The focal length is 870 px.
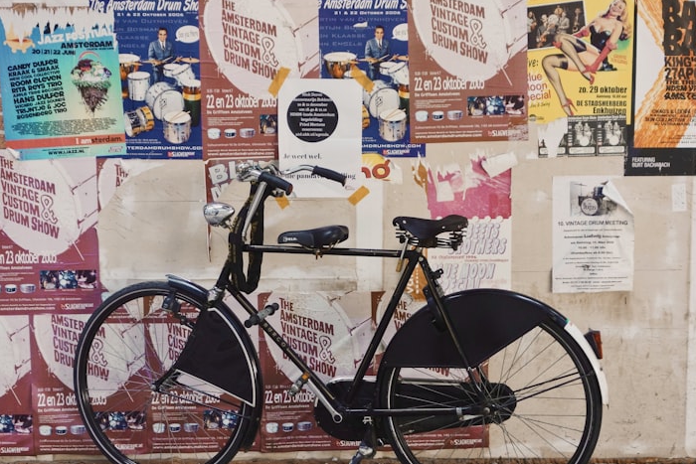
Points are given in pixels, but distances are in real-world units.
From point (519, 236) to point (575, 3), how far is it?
1.11 m

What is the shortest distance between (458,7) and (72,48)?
180 centimetres

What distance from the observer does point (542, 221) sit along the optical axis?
13.6 ft

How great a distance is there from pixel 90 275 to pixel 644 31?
284 centimetres

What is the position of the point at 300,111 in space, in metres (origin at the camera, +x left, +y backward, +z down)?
(0.22, -4.07, -0.56)

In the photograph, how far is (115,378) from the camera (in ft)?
13.8

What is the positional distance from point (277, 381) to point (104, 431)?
0.87 m

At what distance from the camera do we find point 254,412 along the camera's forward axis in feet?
12.8

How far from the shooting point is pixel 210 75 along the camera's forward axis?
4064 mm

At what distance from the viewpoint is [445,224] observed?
3.66m

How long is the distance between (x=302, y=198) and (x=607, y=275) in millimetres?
1488

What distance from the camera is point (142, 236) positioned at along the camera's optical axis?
413cm

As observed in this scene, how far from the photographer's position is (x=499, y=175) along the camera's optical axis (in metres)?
4.12

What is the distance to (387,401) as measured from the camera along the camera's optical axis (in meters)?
3.82

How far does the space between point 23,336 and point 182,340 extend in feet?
2.48

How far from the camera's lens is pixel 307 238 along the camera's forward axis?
3681mm

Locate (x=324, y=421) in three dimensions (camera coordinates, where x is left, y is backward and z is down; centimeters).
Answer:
(10, -392, 85)

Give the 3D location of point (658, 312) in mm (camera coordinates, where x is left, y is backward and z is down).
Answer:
(-1485, -4170, 385)
